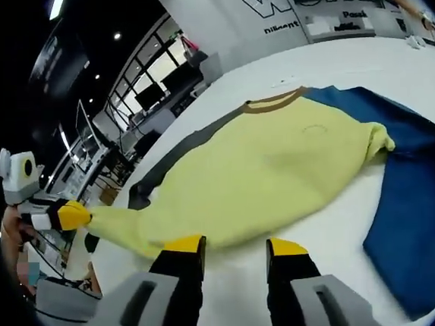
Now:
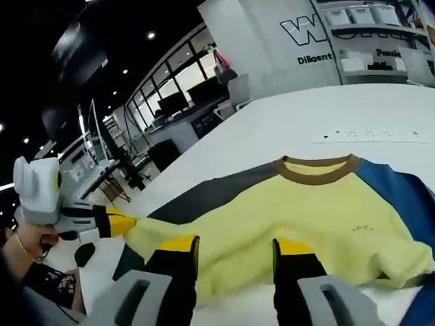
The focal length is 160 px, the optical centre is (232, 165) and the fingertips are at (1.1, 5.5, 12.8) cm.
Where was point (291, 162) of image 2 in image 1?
[253, 103]
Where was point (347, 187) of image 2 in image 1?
[298, 106]
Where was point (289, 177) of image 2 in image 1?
[251, 112]
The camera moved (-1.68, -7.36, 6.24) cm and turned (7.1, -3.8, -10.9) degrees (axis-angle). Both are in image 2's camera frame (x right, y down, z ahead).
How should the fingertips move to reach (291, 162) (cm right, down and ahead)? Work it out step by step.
In image 1: (253, 103)
Lens distortion: too large to triangulate
Depth ≈ 26.8 cm
Right of the camera ≈ 10.4 cm
Down from the camera ≈ -0.5 cm
Offset = (right, down, depth) - fingertips = (10.4, -0.5, 26.8) - (1.1, 5.5, 12.8) = (9.3, -6.0, 14.0) cm
Between the fingers? no
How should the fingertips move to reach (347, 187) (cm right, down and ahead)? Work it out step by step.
In image 1: (298, 106)
Lens distortion: too large to triangulate
Depth ≈ 17.0 cm
Right of the camera ≈ 15.1 cm
Down from the camera ≈ 2.9 cm
Offset = (right, down, depth) - fingertips = (15.1, 2.9, 17.0) - (1.1, 5.5, 12.8) = (14.0, -2.6, 4.2) cm
Between the fingers? no
